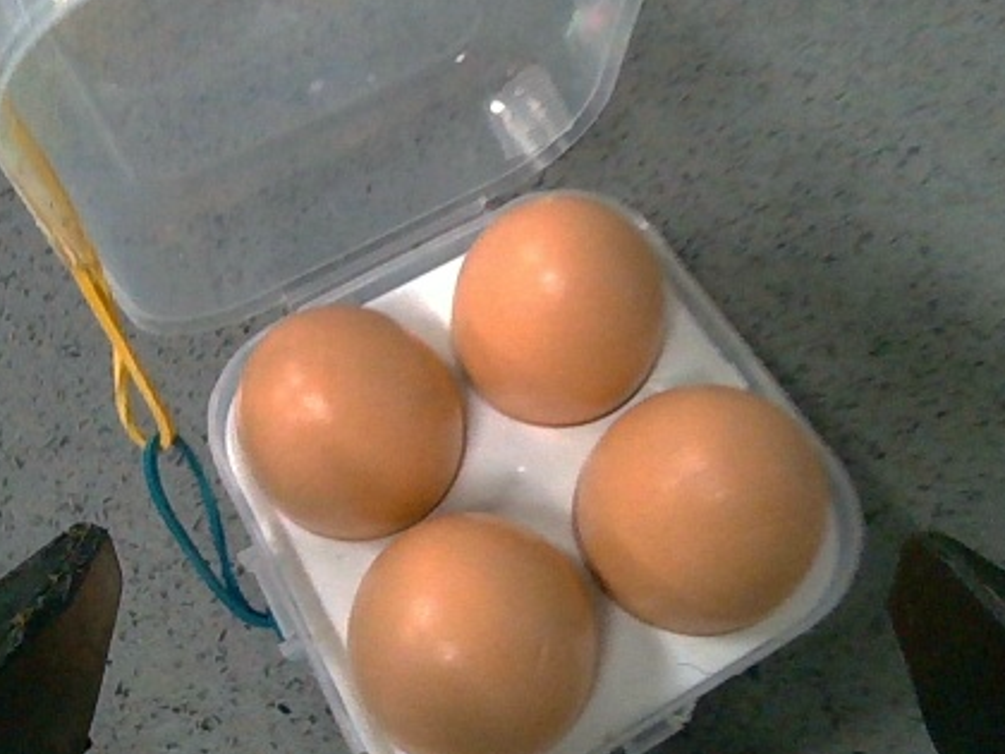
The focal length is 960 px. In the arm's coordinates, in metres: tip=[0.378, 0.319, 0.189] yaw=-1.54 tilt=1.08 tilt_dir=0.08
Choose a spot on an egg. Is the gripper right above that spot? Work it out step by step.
Egg: pixel (470, 640)
Going straight down, the gripper lands at: (488, 664)
Gap right in the image ≈ -0.003 m
Gap up in the image ≈ 0.003 m
Image right, in the arm's axes = (cos(yaw), sin(yaw)) = (cos(-1.54), sin(-1.54)) = (0.031, -1.000)
Image up, in the arm's axes = (-sin(yaw), cos(yaw)) = (1.000, 0.031)
Move = gap right × image right + gap up × image up = -0.003 × (0.031, -1.000) + 0.003 × (1.000, 0.031) = (0.003, 0.003) m
Goal = tip + move = (0.378, 0.319) + (0.003, 0.003) = (0.381, 0.322) m
Length of the move = √(0.003² + 0.003²) = 0.004 m
Lined up (within 0.02 m)? 0.004 < 0.02, so yes
